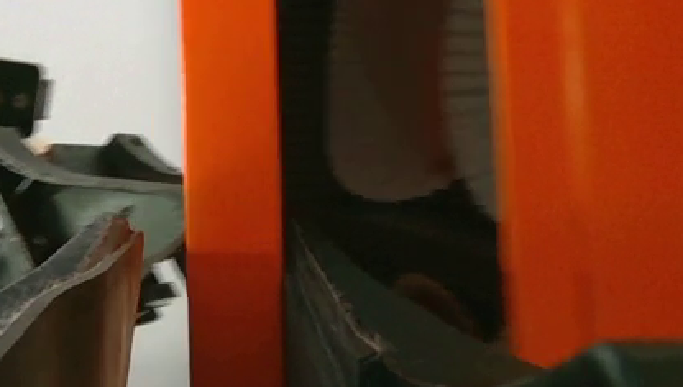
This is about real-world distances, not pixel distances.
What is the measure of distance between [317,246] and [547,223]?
55 mm

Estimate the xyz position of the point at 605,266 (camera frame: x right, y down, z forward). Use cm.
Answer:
(5.1, 1.4, 15.2)

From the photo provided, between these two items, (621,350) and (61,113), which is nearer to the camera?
(621,350)

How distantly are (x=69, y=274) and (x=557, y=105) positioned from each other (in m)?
0.10

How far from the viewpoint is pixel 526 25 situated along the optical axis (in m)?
0.15

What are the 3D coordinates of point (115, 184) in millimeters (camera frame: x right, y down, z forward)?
(-93, -3, 284)

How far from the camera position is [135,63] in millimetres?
761

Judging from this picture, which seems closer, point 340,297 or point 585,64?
point 340,297

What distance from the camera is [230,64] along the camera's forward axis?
0.12m

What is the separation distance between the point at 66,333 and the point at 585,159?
109mm

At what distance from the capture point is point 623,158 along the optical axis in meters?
0.15

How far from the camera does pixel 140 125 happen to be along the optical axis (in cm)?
77.3

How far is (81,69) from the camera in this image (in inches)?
29.25

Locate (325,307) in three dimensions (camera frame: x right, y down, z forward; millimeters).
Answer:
(-3, 15, 99)

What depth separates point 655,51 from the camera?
0.15 metres

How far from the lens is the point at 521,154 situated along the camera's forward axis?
0.502ft

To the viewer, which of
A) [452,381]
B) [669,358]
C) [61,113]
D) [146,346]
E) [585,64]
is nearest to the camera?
[669,358]

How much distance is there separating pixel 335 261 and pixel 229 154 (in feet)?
0.08

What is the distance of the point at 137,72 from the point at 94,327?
2.319ft

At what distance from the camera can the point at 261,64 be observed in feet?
0.38

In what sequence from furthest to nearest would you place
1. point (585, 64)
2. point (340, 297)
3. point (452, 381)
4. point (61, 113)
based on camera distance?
point (61, 113), point (585, 64), point (340, 297), point (452, 381)

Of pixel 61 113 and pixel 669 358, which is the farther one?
pixel 61 113
